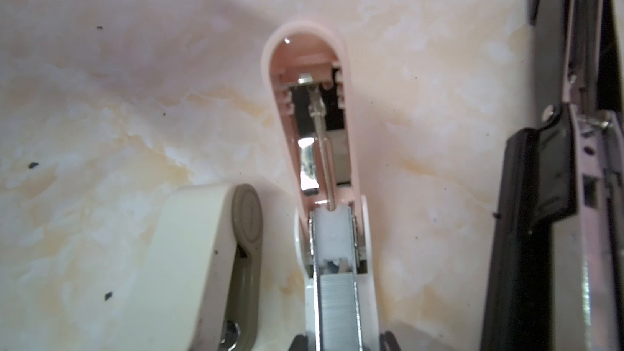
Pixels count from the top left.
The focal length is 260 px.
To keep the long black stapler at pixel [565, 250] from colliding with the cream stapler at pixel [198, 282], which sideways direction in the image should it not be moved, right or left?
left

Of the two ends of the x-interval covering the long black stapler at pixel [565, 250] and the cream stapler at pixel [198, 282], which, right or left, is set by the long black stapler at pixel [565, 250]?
right

